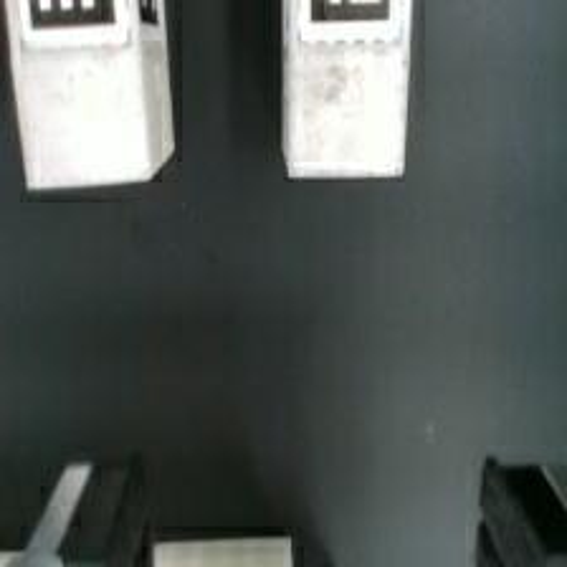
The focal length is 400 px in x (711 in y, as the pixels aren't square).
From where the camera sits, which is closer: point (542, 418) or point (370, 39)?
point (370, 39)

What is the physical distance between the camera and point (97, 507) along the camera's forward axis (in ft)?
0.23

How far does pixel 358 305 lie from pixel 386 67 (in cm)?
5.6

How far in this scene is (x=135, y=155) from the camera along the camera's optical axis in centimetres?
9.9

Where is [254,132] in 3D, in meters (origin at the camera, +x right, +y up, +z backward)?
(-0.011, 0.027, -0.131)

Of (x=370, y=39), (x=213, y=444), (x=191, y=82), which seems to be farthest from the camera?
(x=213, y=444)

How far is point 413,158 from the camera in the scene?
13.6 cm

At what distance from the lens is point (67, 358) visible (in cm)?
13.9

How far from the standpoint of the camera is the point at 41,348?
13.7 centimetres

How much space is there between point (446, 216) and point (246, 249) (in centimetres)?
7.0

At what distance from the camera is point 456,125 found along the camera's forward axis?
0.14 meters

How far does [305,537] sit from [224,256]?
7.1 centimetres

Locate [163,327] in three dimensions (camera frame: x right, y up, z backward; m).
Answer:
(-0.043, -0.010, -0.139)

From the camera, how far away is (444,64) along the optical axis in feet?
0.43

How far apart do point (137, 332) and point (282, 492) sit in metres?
0.06

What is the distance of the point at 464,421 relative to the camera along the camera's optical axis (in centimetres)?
15.4

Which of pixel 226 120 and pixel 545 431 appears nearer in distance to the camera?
pixel 226 120

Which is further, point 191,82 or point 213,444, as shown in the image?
point 213,444

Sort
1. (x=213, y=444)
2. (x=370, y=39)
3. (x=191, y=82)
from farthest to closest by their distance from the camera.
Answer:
(x=213, y=444), (x=191, y=82), (x=370, y=39)

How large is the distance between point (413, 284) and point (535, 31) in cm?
6.1

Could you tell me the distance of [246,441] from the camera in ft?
0.49

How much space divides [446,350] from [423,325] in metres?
0.01

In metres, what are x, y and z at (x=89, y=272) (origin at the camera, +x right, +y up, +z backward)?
(-0.066, 0.001, -0.135)
